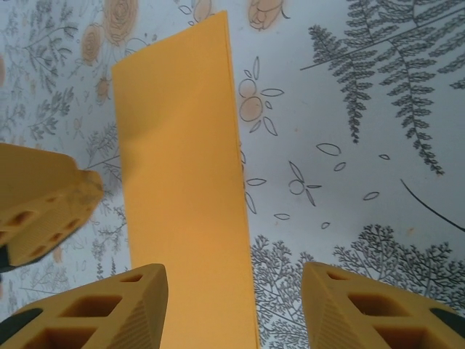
Query: How far would the fingers have to move in a straight line to touch the paper at (x=185, y=189) in cm? Leave out the unit.
Result: 7.9
